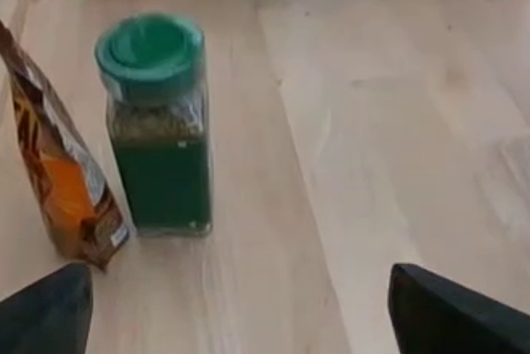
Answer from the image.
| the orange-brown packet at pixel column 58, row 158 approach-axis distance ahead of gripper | 10cm |
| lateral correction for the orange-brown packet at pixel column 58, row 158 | left |
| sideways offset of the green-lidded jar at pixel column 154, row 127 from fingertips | 3cm left |
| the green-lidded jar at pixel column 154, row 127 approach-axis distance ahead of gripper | 12cm |
